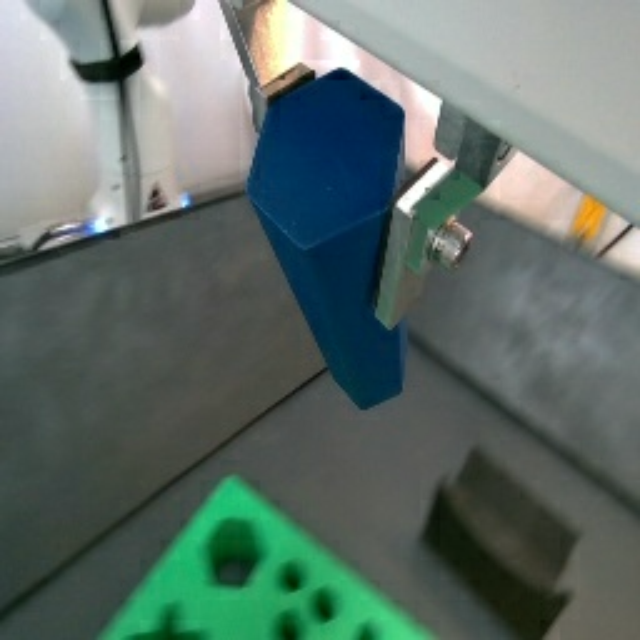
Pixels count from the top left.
nearest pick (the point at (183, 303), the point at (293, 238)): point at (293, 238)
the point at (366, 266) camera range (mm): 128
camera depth of the point at (636, 411) (mm): 482
viewer distance to the point at (118, 423) (mm): 395
range to the point at (331, 593) (mm): 320
lens-to-point at (148, 543) distance (mm): 378
measured distance the point at (183, 303) to the point at (331, 593) (mm): 279
